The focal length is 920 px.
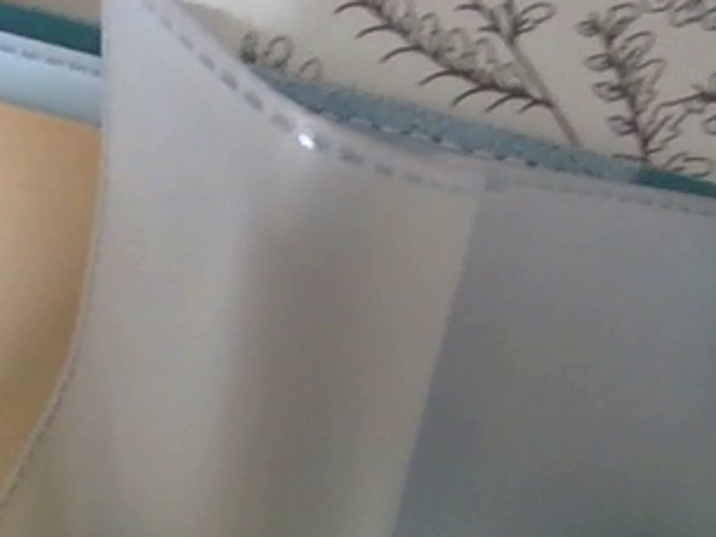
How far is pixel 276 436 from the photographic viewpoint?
0.270ft

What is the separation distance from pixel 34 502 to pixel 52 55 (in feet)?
0.150

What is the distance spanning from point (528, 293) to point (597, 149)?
0.055 feet

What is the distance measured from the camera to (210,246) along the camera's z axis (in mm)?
81

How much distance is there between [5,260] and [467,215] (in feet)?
0.149

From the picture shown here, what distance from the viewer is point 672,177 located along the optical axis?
88mm

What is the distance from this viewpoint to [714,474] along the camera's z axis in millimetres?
88

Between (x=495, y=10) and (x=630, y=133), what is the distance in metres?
0.017

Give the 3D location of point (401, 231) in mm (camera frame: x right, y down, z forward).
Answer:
(4, -3, 79)

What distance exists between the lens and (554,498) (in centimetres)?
8.7

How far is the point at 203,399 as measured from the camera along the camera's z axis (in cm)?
8.3

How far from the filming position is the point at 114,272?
0.288ft

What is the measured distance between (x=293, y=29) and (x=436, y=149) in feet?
0.059

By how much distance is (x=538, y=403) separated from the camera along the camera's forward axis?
8.4 centimetres

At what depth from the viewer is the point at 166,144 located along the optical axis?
3.27 inches

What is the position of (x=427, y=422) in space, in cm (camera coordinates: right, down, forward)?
(0.6, 1.4, 8.4)

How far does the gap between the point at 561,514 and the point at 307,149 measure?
0.042 metres

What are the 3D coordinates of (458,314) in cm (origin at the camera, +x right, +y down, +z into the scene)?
(0.9, 0.4, 8.2)
